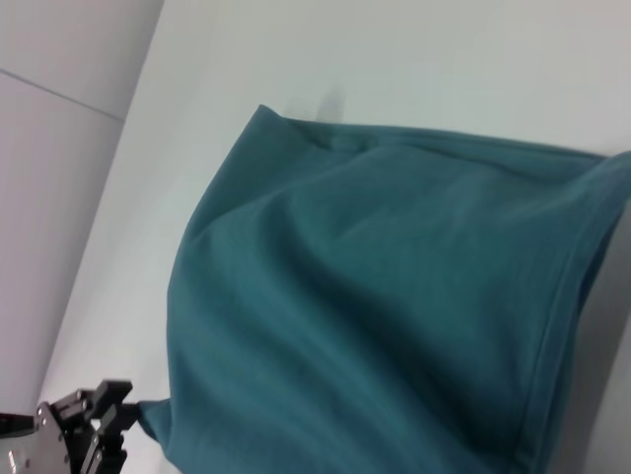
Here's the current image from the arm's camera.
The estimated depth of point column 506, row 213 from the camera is 0.256 m.
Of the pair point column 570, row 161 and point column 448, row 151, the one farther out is point column 448, row 151.
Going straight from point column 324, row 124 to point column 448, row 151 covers 0.103 m.
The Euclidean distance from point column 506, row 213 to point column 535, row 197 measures 0.014 m.
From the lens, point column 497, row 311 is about 0.240 m away.
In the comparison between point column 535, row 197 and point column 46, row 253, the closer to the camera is point column 535, row 197.
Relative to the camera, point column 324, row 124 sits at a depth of 0.380 m.
